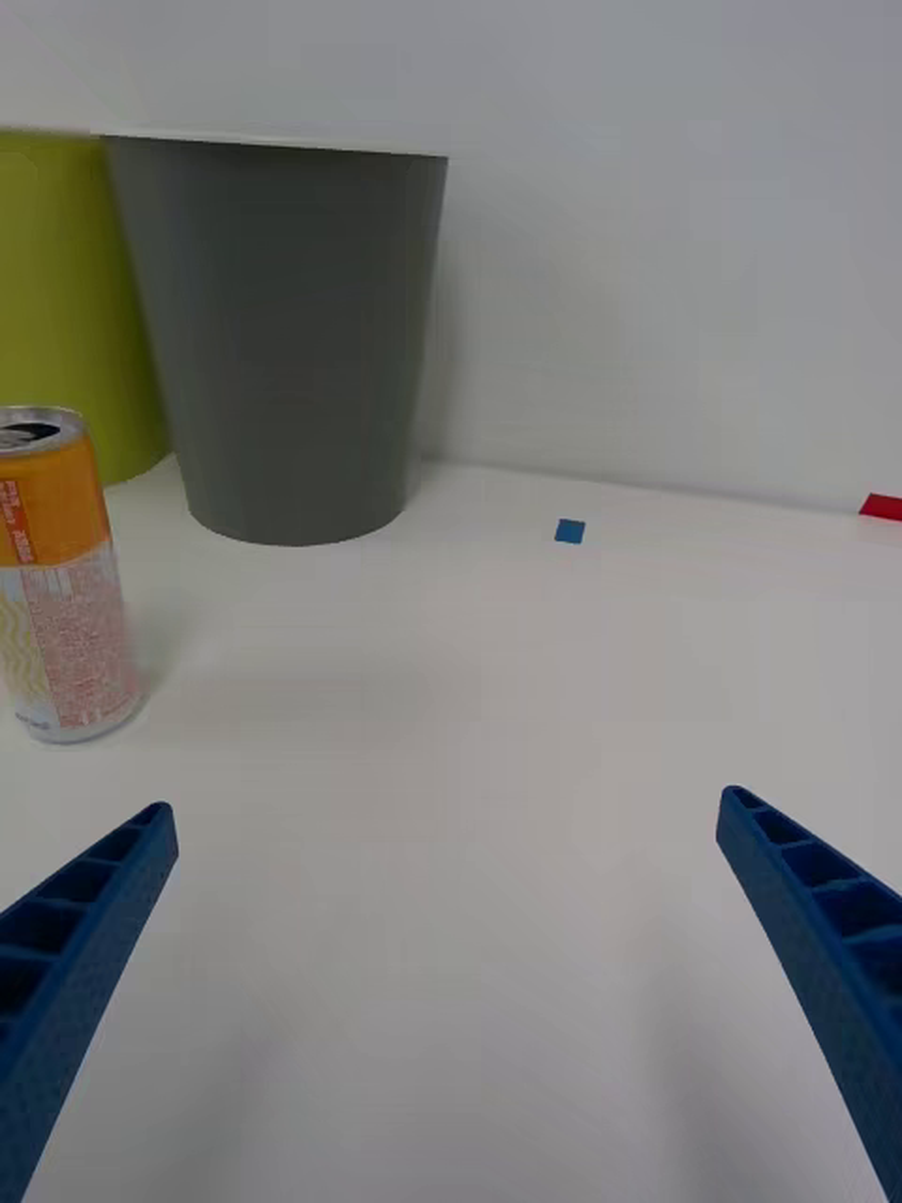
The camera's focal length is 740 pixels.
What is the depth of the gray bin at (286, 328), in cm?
42.2
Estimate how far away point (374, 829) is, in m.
0.283
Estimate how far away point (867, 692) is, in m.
0.376
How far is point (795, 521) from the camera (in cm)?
56.1
